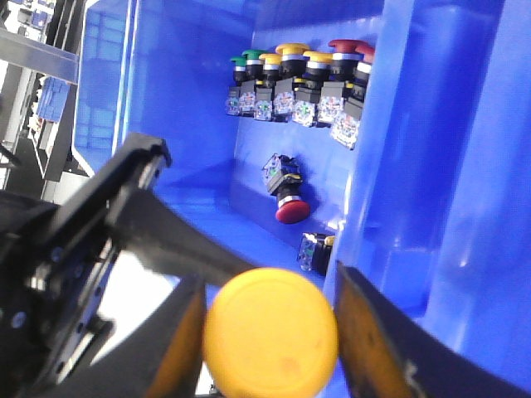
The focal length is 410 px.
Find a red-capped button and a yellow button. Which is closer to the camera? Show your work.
Red-capped button: pixel (294, 211), depth: about 44.7 cm
Yellow button: pixel (270, 339), depth: about 9.8 cm
Compare the depths: 9.8 < 44.7
Closer to the camera: yellow button
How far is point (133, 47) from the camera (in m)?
0.507
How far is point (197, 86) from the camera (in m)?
0.559
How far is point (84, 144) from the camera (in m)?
0.866
